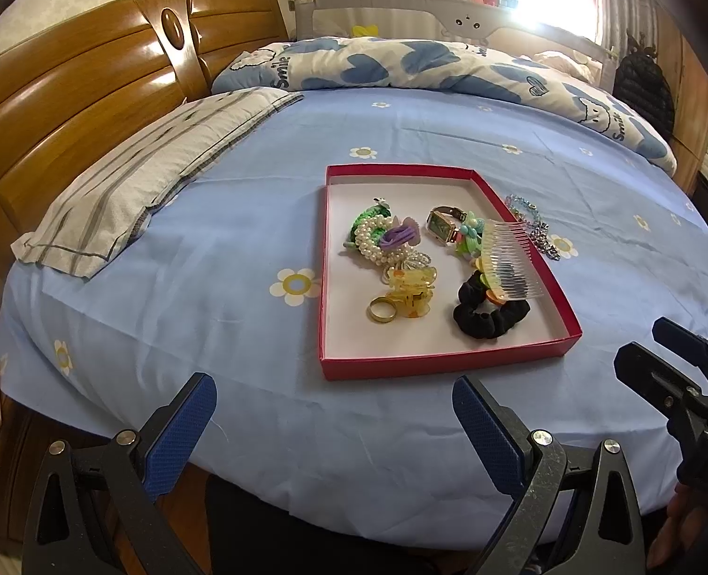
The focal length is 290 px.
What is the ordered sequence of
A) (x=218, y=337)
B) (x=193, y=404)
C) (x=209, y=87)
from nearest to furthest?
(x=193, y=404), (x=218, y=337), (x=209, y=87)

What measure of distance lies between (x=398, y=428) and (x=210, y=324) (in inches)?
6.90

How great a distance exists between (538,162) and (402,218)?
15.15 inches

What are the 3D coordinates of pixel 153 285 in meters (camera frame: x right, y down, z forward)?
(-0.214, -0.003, 0.259)

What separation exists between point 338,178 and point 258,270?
0.185m

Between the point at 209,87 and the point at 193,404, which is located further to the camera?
the point at 209,87

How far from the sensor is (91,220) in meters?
0.295

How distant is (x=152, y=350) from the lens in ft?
0.688

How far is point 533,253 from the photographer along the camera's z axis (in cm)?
25.7

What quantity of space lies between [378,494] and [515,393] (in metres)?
0.122

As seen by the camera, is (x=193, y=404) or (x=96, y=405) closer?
(x=193, y=404)

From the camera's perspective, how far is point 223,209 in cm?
35.4

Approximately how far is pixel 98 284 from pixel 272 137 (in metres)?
0.433

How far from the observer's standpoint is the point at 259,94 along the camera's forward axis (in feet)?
2.024

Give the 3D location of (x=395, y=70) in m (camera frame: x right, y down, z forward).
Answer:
(0.146, -0.696, 0.735)

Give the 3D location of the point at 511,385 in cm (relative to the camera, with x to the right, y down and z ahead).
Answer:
(11.9, 7.2, 18.6)

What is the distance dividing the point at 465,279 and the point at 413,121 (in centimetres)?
47.3

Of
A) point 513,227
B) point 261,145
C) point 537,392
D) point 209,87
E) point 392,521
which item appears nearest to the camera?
point 392,521

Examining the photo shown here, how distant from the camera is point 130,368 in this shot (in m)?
0.201

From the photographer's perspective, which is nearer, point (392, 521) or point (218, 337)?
point (392, 521)

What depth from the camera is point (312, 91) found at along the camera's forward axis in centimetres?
77.0

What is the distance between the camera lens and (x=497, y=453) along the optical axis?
71 millimetres

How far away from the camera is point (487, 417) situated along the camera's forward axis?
0.268 feet
